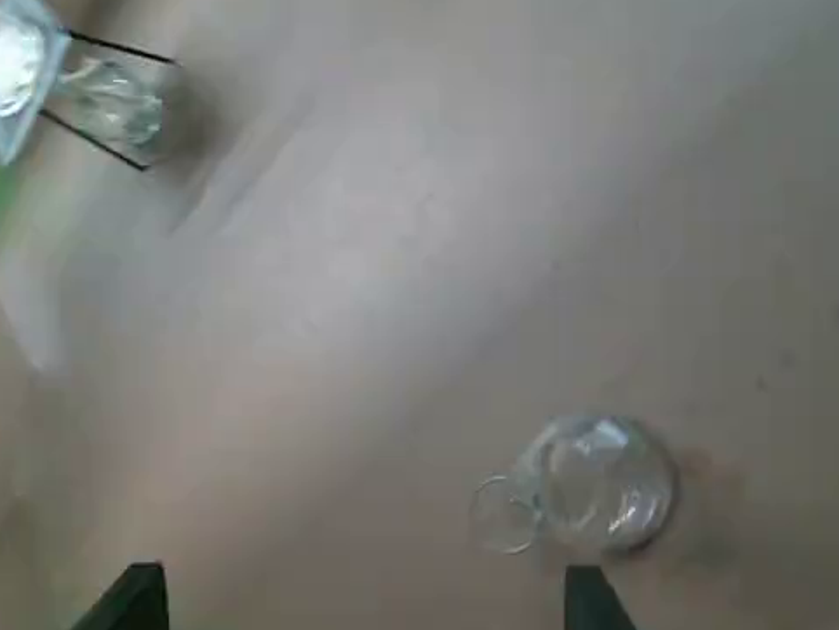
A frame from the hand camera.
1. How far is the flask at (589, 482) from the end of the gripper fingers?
About 0.305 m straight-line.
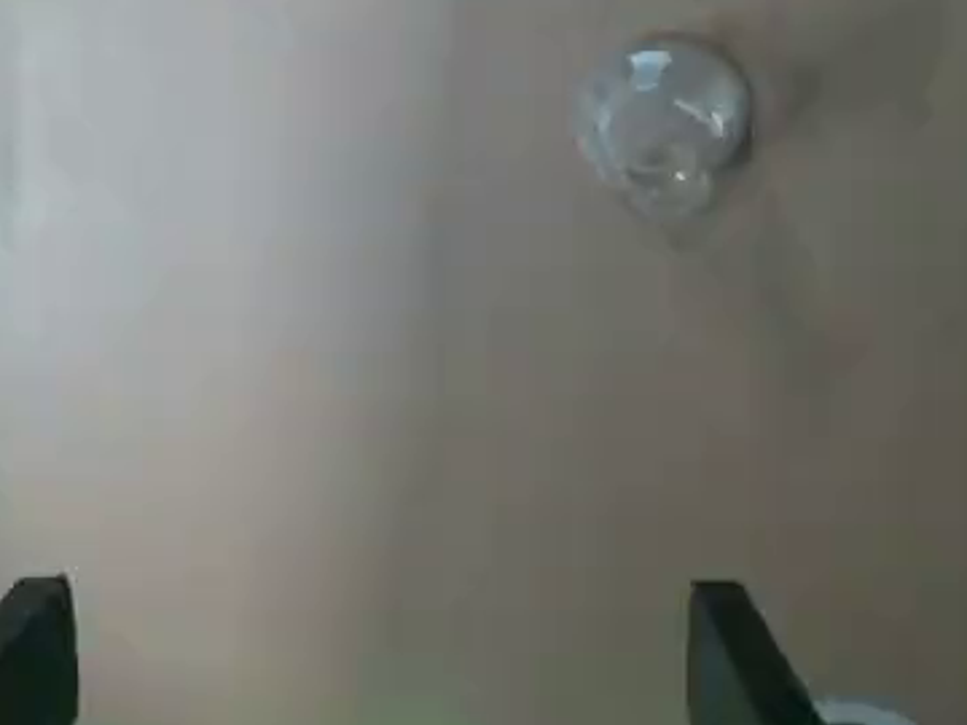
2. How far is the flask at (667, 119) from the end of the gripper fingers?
About 0.445 m straight-line.
